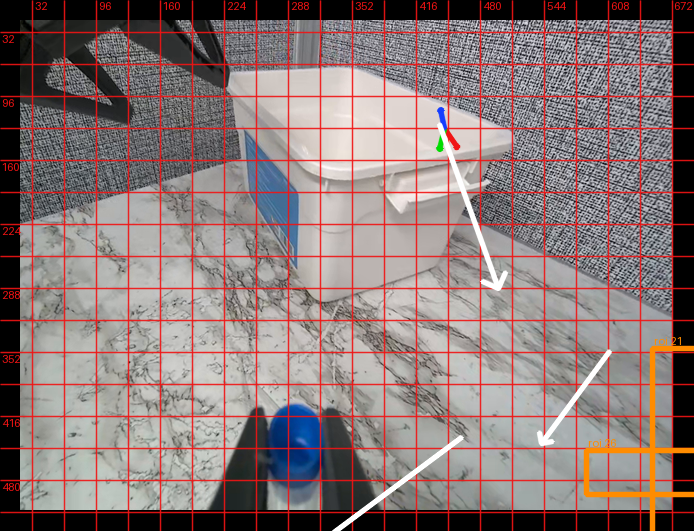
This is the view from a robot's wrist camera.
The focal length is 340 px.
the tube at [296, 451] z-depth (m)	0.087
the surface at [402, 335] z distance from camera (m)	0.380
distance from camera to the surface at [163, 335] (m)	0.327
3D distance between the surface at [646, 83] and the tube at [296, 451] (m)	0.559
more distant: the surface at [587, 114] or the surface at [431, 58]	surface at [431, 58]
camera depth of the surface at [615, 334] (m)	0.434
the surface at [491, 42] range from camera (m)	0.513
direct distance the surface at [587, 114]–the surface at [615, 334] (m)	0.263
